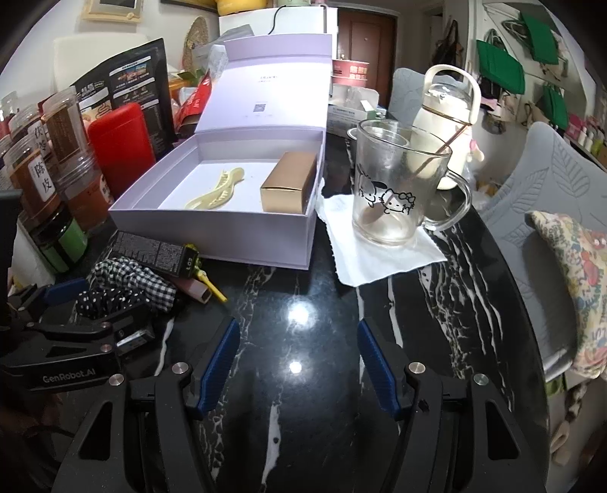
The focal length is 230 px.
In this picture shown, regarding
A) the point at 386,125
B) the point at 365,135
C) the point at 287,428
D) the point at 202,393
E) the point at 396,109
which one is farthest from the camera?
the point at 396,109

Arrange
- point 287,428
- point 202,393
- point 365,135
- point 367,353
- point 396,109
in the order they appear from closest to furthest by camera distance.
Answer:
point 202,393 → point 367,353 → point 287,428 → point 365,135 → point 396,109

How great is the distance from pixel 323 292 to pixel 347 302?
21mm

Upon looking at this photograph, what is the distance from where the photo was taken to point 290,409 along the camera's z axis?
130 millimetres

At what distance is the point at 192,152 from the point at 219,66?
12.31 inches

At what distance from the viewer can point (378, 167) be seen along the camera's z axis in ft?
0.542

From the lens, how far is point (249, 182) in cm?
30.5

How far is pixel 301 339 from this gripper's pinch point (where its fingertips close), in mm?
42

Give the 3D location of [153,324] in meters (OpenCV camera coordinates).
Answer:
(-0.126, 0.057, 0.168)

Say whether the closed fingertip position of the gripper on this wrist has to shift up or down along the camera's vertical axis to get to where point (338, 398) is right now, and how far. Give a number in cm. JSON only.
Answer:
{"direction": "down", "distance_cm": 5.7}

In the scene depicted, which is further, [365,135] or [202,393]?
[365,135]

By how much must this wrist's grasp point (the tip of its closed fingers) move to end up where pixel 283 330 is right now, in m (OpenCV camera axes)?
(-0.012, 0.017, 0.041)

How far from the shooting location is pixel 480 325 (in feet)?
0.527

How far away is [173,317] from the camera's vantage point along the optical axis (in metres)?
0.175

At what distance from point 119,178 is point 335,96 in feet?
1.471

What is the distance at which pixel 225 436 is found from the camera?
0.378 feet

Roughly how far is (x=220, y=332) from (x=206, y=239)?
119 millimetres

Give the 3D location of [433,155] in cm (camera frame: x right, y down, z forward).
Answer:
(9.9, -7.6, 13.9)

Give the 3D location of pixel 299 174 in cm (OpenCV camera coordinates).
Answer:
(0.1, -9.1, 24.2)

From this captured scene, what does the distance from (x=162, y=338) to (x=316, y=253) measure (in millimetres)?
158

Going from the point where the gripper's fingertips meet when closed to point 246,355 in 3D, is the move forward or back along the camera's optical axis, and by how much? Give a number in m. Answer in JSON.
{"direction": "forward", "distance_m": 0.027}

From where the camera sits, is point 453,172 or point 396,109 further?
point 396,109

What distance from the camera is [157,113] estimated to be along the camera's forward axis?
32.0 centimetres

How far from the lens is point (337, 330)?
16.9cm

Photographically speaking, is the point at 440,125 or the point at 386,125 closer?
the point at 386,125

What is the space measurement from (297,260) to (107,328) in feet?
0.511

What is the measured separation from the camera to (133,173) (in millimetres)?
285
